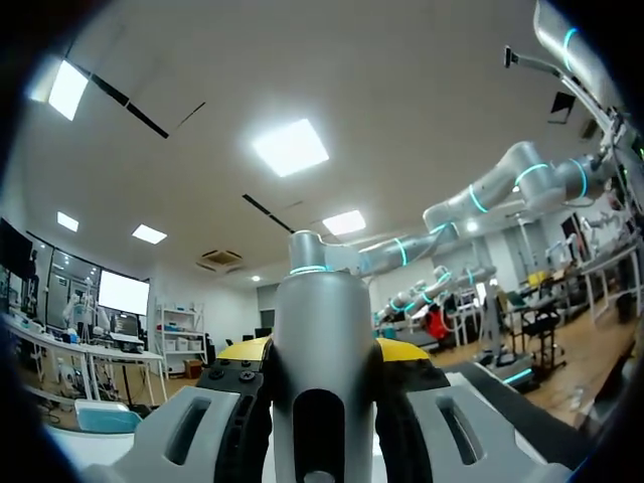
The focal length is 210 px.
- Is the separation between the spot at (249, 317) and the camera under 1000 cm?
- yep
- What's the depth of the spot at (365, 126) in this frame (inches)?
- about 71.1 in
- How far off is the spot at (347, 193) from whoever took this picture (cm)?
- about 279.7 cm
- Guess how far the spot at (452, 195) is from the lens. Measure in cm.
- about 296.0 cm
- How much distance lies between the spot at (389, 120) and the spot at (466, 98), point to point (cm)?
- about 89.2 cm
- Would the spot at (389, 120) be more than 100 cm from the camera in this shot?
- yep
